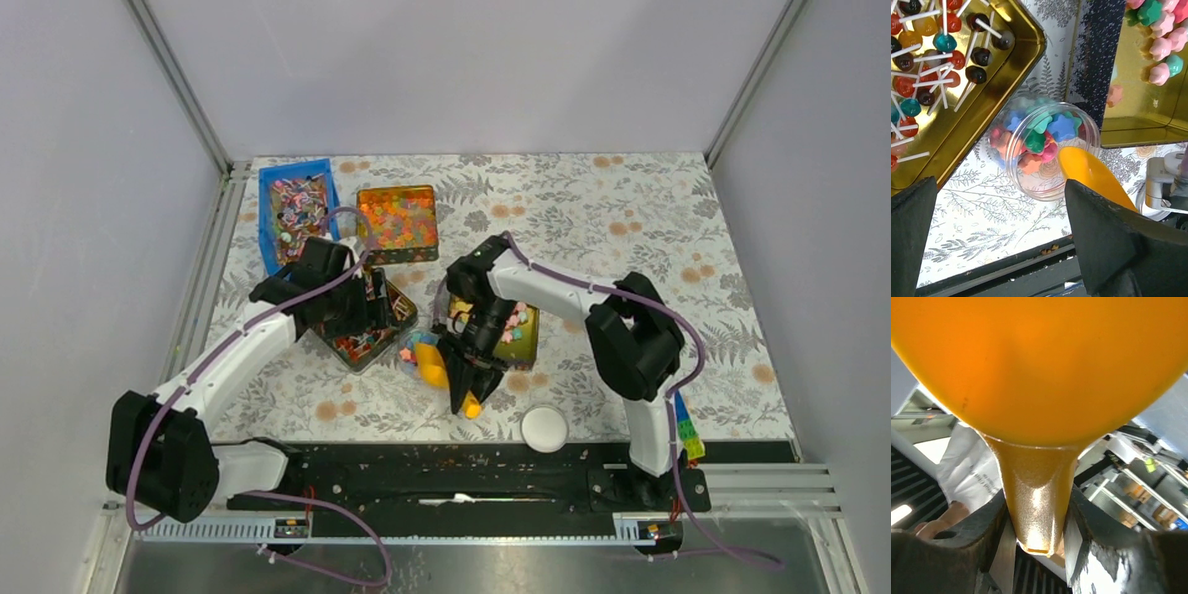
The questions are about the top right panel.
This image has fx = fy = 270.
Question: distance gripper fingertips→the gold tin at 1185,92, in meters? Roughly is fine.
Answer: 0.30

